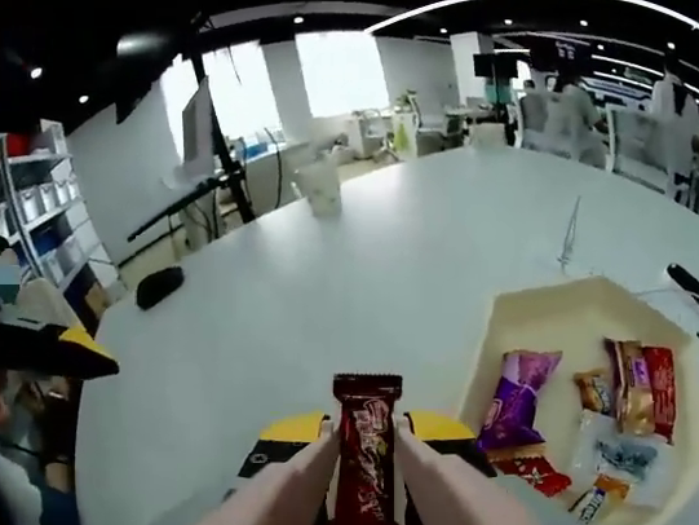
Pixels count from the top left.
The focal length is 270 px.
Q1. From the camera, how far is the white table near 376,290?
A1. Around 0.262 m.

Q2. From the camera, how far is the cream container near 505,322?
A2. Around 0.167 m.

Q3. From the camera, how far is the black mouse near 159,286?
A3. Around 0.358 m.

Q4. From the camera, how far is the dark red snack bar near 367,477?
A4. Around 0.087 m.

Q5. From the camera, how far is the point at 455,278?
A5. Around 0.251 m.

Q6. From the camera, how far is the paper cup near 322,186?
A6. Around 0.437 m.

